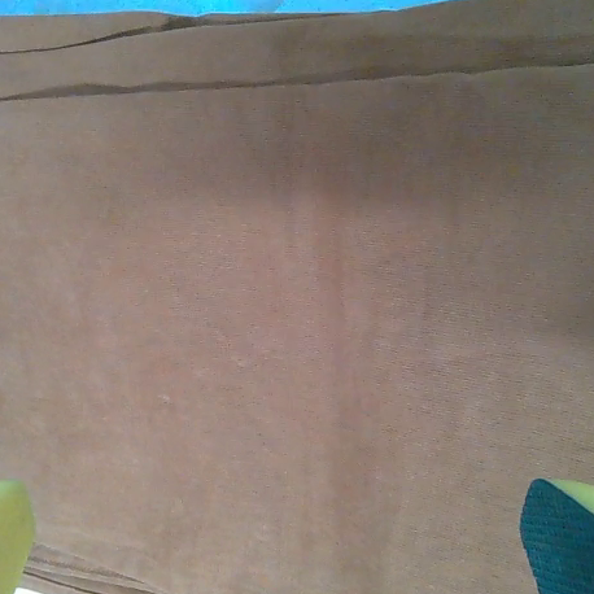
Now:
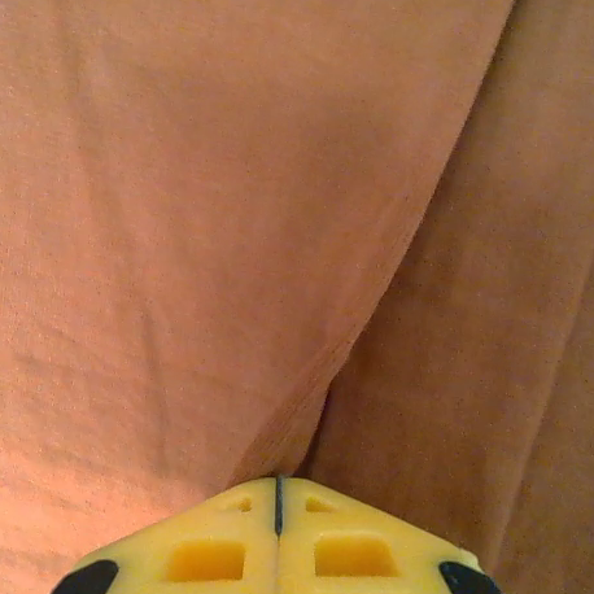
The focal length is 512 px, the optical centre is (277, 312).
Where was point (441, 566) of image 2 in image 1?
on the gripper
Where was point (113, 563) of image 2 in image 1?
on the gripper
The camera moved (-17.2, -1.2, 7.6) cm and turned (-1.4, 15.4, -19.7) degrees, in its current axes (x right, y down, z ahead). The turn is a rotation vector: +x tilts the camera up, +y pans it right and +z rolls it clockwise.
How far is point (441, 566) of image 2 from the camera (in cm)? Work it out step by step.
Match in image 1: it moves with the camera, so can't triangulate
Depth ≈ 6.2 cm
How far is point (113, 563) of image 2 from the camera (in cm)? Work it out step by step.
Match in image 1: it moves with the camera, so can't triangulate
Depth ≈ 6.4 cm
